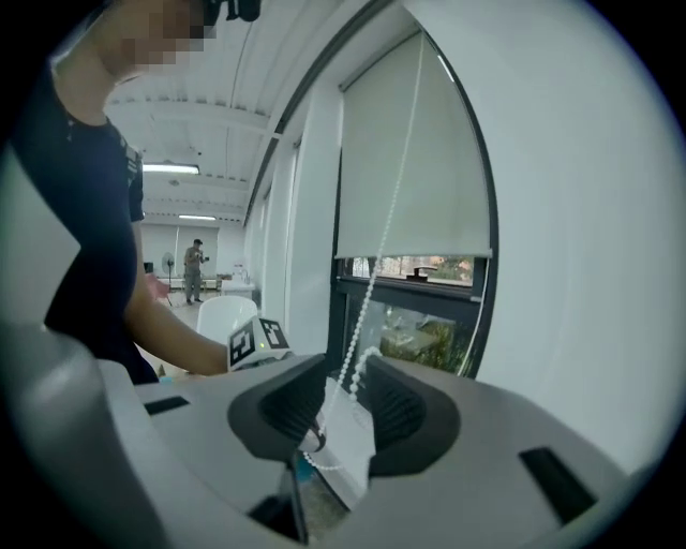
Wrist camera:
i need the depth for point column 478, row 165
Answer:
The photo places point column 478, row 165 at a depth of 328 mm.
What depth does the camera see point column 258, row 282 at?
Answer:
The camera's distance to point column 258, row 282 comes out to 2388 mm.
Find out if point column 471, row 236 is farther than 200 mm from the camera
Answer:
Yes.
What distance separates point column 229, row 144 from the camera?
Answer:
From the lens, point column 229, row 144 is about 1608 mm away.
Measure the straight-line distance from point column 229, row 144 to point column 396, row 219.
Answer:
Point column 396, row 219 lies at a distance from point column 229, row 144 of about 2675 mm.
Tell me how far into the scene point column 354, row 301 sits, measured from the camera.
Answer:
The camera sees point column 354, row 301 at a depth of 1006 mm.
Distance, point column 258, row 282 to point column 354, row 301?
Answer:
Straight-line distance, point column 258, row 282 to point column 354, row 301: 1986 mm.
